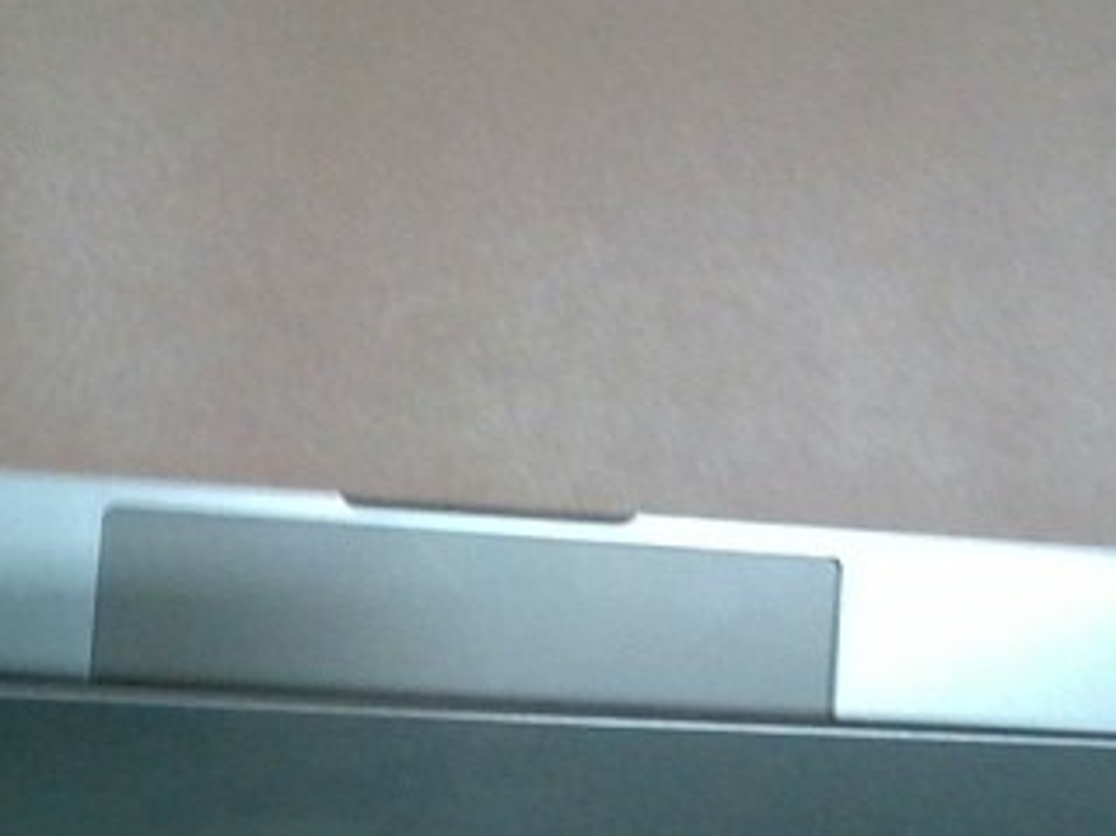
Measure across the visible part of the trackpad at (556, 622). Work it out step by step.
True size: about 13.5 cm
Edges: (100, 593), (833, 641)
Size in pixels = sqrt((833 - 100)^2 + (641 - 593)^2) = 735 px
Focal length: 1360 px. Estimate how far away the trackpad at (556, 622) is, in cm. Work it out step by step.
Distance = focal length * true size / size in pixels = 1360 * 13.5 / 735 = 25.0 cm
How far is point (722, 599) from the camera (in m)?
0.255
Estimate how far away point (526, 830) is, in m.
0.159
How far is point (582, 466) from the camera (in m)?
0.256
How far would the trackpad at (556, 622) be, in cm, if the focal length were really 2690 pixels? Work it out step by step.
Distance = focal length * true size / size in pixels = 2690 * 13.5 / 735 = 49.4 cm
